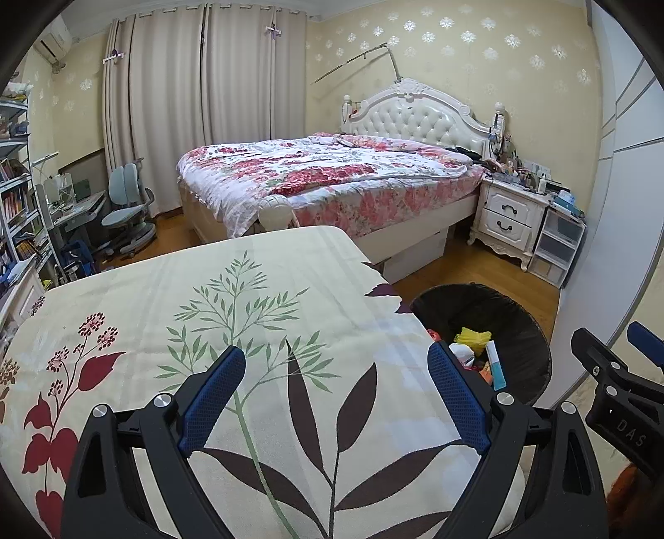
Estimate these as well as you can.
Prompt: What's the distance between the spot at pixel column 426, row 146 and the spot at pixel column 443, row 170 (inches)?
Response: 21.0 inches.

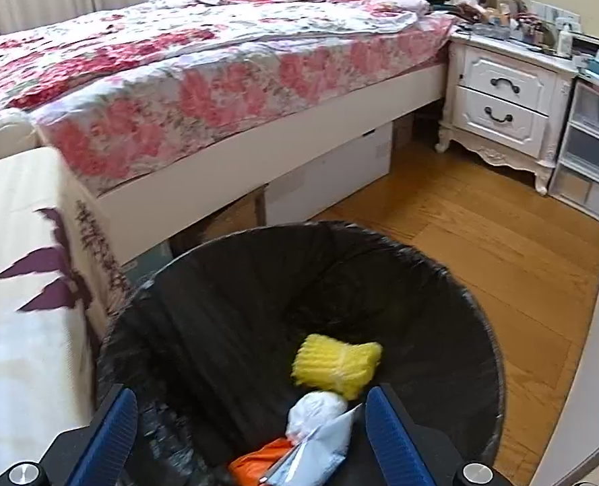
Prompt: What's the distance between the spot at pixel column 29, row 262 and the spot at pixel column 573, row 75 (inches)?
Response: 66.2 inches.

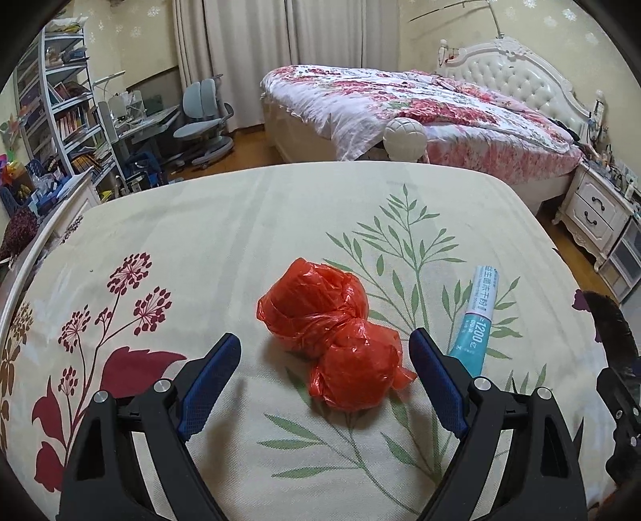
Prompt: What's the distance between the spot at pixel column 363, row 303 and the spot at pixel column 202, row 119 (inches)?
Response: 97.1 inches.

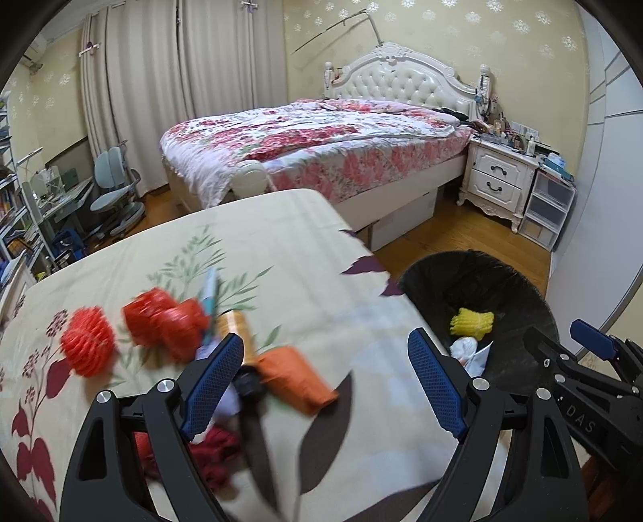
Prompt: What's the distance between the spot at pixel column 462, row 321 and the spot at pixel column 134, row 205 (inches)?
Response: 104.8 inches.

